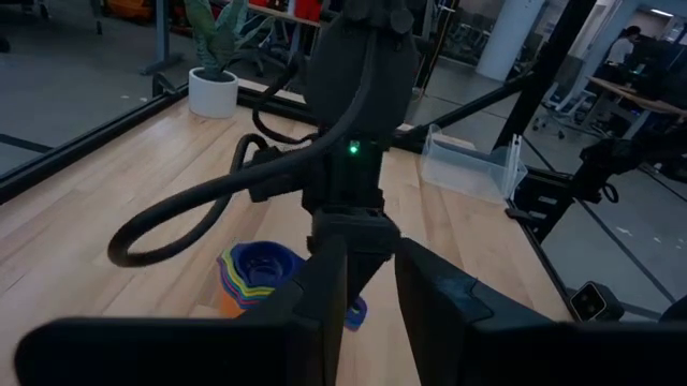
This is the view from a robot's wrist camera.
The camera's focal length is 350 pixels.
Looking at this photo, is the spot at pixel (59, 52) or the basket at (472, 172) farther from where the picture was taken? spot at pixel (59, 52)
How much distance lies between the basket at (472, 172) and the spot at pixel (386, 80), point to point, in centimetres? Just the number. 59.2
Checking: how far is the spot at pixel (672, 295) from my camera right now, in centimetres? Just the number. 218.2
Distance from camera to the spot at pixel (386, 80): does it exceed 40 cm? Nope
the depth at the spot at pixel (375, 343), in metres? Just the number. 0.362
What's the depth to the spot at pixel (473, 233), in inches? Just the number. 23.3
